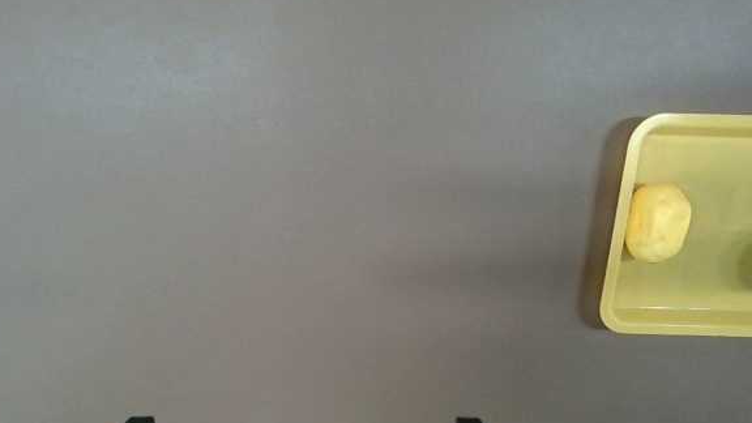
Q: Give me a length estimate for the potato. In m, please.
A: 0.089 metres
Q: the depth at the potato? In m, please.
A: 0.568 metres
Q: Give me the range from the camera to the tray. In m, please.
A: 0.624 metres
